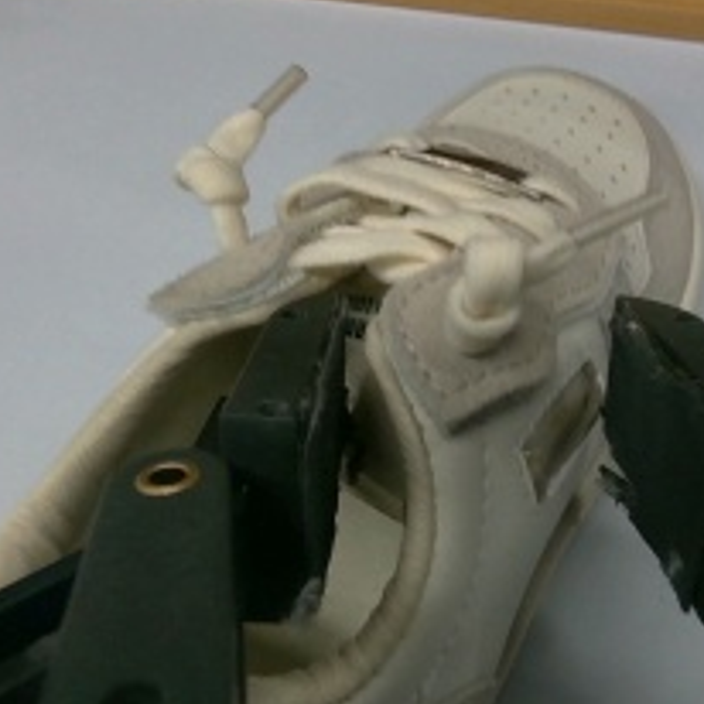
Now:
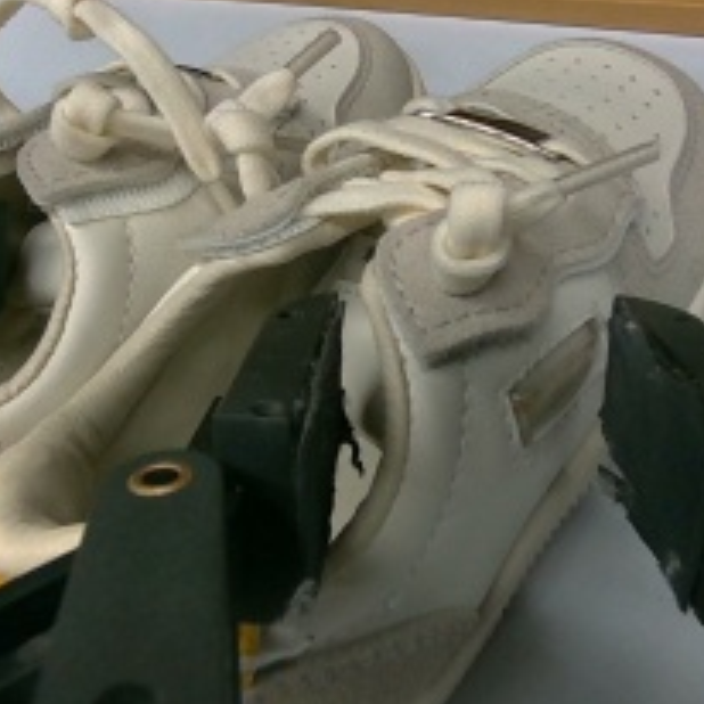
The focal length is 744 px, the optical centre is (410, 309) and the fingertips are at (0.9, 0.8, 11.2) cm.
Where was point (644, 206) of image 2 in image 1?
[256, 152]
